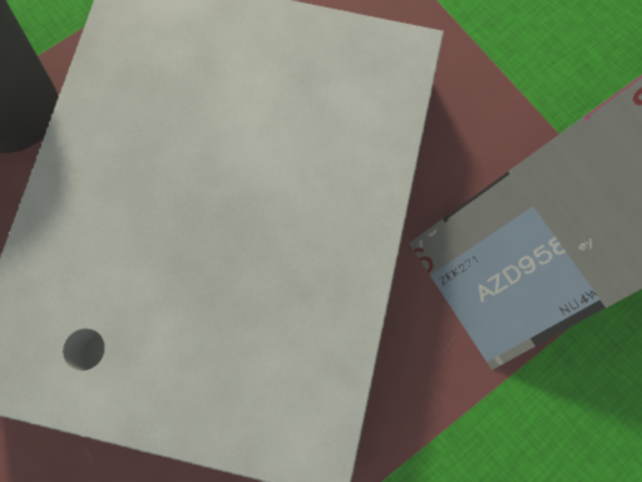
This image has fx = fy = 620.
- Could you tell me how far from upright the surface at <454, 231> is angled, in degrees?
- ~53 deg
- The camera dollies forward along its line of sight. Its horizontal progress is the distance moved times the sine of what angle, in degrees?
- ~14 deg
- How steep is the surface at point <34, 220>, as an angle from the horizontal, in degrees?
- ~0 deg
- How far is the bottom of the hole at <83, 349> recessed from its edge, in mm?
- ~21 millimetres
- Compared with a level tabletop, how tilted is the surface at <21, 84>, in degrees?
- ~83 deg
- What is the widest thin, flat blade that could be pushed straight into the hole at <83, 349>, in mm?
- ~17 millimetres
